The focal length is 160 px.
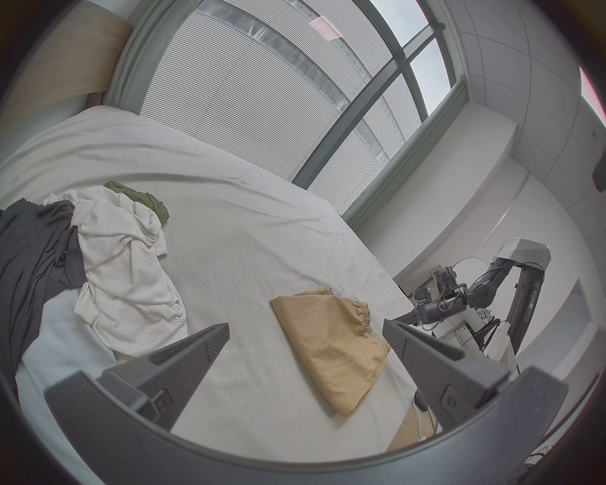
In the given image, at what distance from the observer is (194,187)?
0.422 meters

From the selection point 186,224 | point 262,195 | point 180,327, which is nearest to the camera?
point 180,327

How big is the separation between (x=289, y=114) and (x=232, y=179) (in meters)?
0.822

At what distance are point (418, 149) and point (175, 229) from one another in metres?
2.277

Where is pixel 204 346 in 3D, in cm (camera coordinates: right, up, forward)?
(-4.7, -4.9, 6.2)

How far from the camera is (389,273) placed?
182.4 cm

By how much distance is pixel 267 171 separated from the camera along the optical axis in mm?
1090

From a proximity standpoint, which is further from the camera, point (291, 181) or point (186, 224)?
point (291, 181)

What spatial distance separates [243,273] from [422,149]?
227.6 centimetres

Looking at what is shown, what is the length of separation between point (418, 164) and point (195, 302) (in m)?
2.442

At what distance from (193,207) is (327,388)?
1.587ft

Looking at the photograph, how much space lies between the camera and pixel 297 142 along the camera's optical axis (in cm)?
122.2

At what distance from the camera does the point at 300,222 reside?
0.739m

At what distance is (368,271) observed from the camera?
0.836 metres

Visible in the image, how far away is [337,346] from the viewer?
0.920 ft

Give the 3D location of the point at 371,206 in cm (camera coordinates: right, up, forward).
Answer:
(84.1, 44.0, 185.1)

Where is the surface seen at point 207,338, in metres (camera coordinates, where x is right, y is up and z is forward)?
(-0.047, -0.048, 0.067)

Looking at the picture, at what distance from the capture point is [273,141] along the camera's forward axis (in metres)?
1.124

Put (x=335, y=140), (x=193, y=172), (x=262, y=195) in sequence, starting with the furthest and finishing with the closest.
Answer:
(x=335, y=140) → (x=262, y=195) → (x=193, y=172)

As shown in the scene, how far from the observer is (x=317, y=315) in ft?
1.062

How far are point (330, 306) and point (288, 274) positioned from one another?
13.3cm

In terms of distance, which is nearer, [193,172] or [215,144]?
[193,172]

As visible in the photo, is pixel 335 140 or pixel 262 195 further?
pixel 335 140
